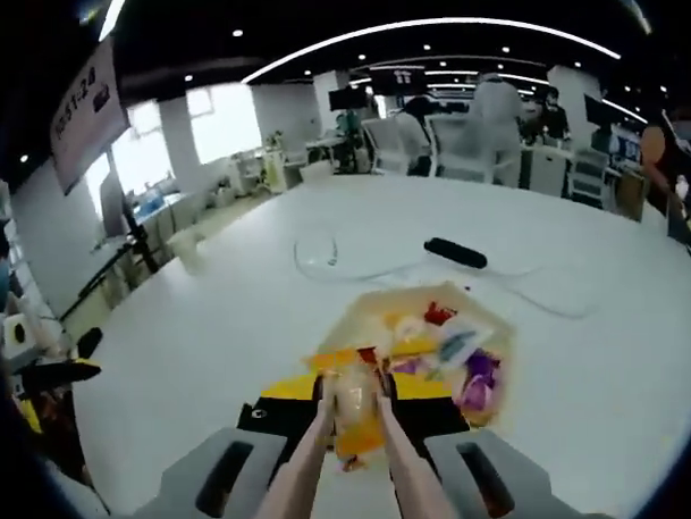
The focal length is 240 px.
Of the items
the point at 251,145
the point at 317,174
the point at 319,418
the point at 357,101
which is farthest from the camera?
the point at 251,145

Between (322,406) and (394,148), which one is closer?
(322,406)

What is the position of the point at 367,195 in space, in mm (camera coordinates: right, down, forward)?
(64, -192, 708)

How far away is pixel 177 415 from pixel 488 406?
336 mm

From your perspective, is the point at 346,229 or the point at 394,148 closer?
the point at 346,229

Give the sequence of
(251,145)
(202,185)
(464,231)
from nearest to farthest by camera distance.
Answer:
1. (464,231)
2. (202,185)
3. (251,145)

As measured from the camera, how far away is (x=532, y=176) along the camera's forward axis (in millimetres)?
1756

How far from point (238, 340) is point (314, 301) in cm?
12.4

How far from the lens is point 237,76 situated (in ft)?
11.79

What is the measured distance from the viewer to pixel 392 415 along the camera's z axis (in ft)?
0.22

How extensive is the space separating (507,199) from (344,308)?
588mm

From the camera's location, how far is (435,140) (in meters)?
1.45

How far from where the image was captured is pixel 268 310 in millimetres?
339

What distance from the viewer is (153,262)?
0.69m

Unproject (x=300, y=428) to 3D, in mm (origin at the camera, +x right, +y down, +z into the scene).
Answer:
(-15, 52, 60)

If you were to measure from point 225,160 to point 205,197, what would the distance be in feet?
2.75

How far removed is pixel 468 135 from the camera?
1.23 meters

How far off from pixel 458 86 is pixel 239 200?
5.49m

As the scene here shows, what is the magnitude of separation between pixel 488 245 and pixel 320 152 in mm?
3521

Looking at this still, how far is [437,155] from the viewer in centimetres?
152.6

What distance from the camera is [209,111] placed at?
354.2 centimetres

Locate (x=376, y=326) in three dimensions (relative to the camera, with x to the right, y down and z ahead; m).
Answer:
(0.036, 0.079, 0.275)

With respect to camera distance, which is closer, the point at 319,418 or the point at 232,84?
the point at 319,418
